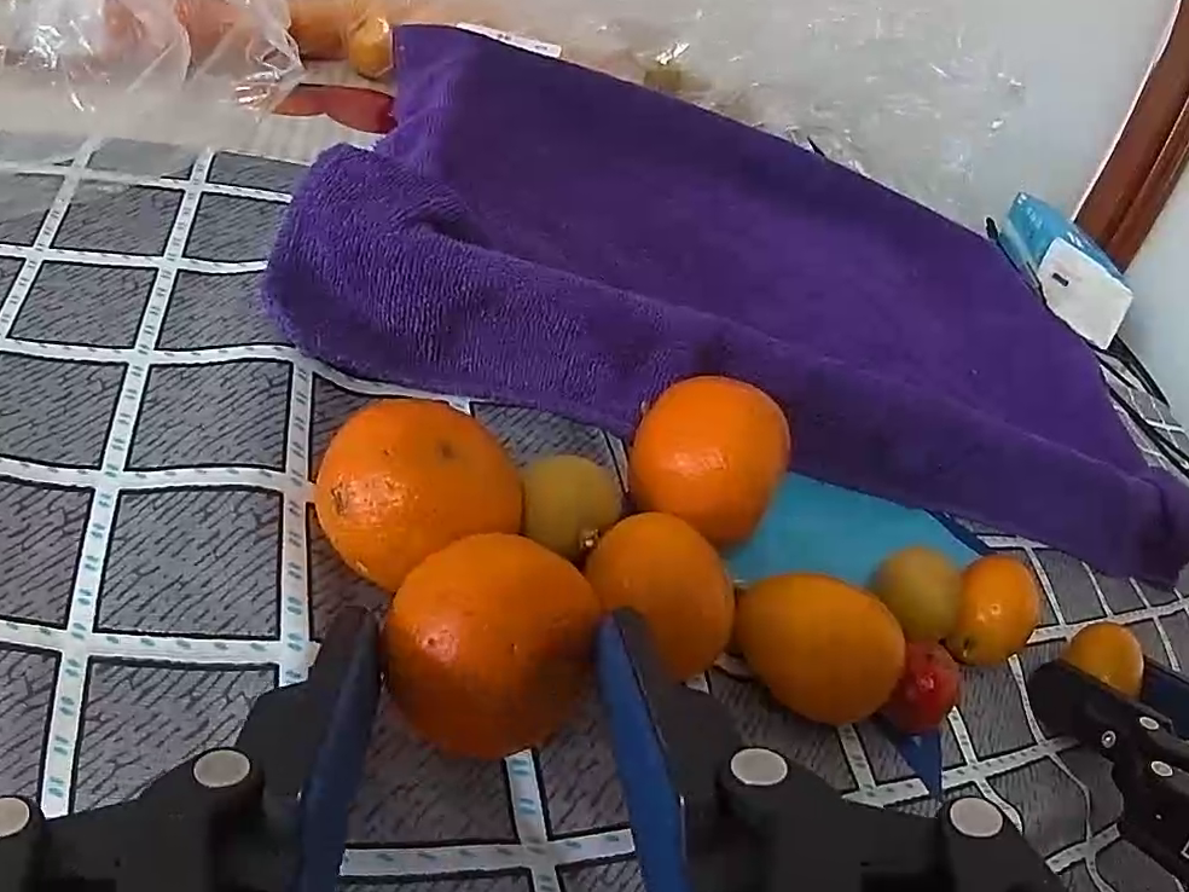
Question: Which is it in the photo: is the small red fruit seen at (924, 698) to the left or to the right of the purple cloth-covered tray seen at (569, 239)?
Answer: Right

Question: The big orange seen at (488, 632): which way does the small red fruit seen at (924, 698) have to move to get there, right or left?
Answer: Left

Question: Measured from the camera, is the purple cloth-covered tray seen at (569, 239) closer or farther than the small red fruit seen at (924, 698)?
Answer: Farther

